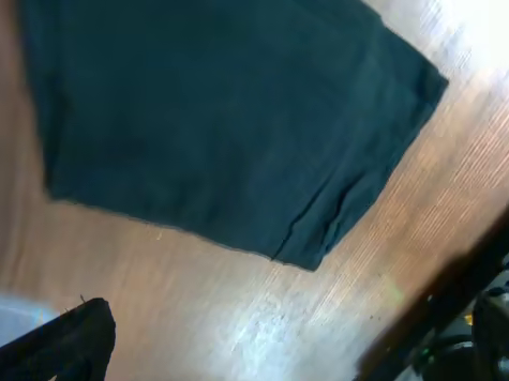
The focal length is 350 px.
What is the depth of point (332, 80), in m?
0.183
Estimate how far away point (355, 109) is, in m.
0.197
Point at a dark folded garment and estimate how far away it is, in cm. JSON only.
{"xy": [220, 118], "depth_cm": 18.5}
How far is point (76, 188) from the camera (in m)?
0.222
